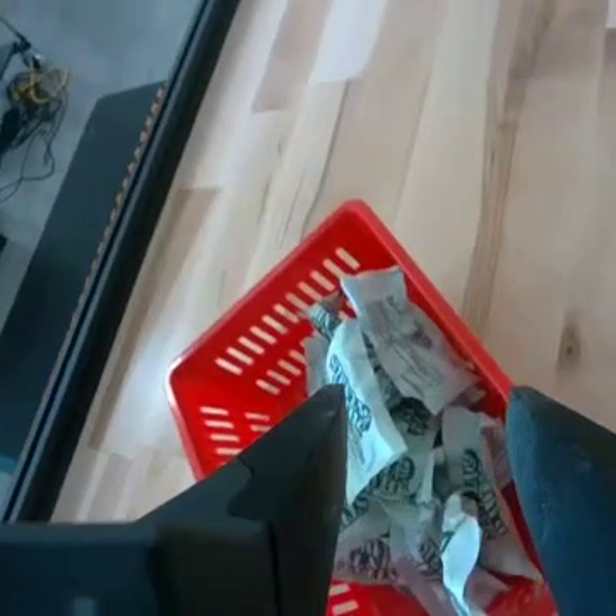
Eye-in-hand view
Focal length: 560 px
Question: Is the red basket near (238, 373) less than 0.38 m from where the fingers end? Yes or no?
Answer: yes

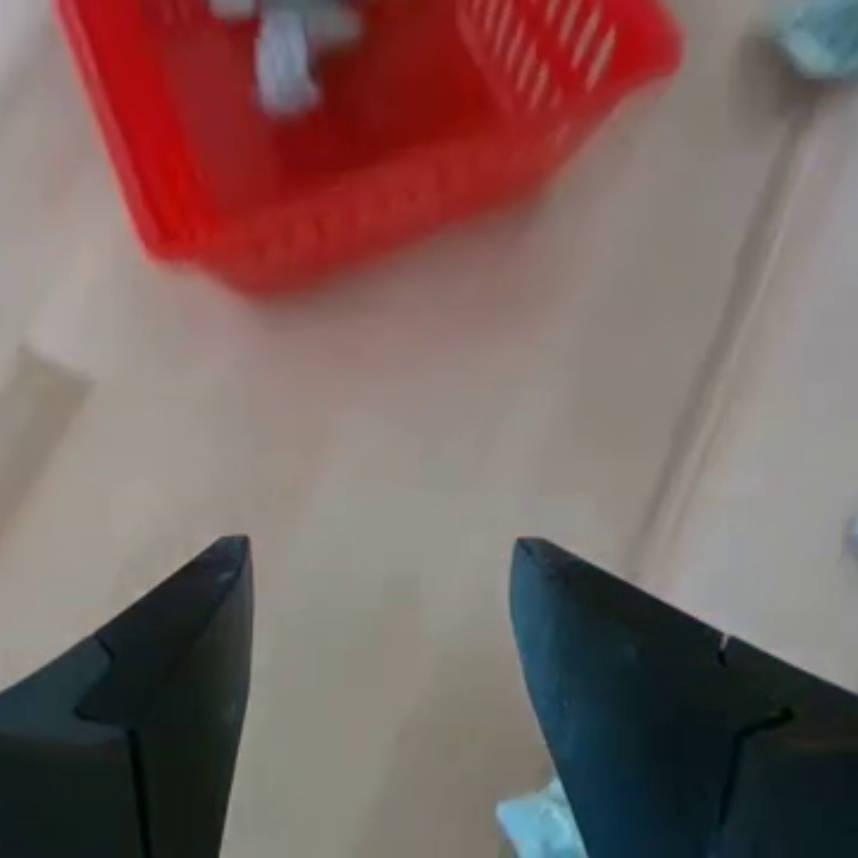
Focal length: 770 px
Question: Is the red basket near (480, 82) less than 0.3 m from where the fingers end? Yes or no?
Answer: yes

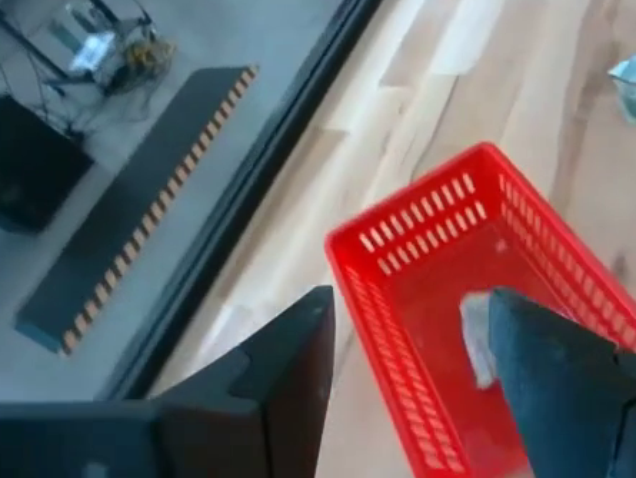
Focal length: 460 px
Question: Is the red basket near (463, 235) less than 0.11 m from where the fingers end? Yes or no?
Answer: no

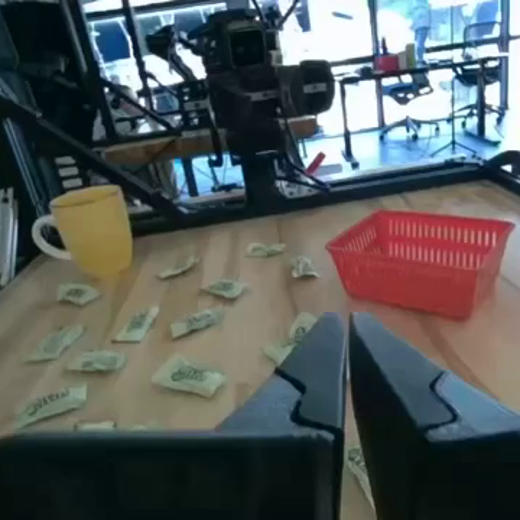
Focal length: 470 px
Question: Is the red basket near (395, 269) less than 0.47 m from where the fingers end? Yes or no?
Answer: yes

